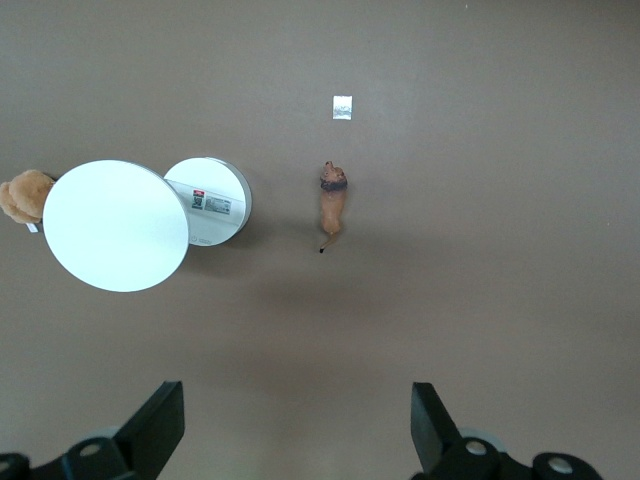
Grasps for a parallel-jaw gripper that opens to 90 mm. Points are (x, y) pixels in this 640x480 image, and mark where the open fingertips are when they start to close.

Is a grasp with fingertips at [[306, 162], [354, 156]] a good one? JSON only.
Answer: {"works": false, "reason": "slips"}

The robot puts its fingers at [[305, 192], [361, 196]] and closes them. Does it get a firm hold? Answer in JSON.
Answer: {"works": true}

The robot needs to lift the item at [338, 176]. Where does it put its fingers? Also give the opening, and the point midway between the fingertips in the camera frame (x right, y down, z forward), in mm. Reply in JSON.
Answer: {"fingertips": [[314, 199], [353, 199]], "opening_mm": 53, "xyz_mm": [15, -61, 530]}

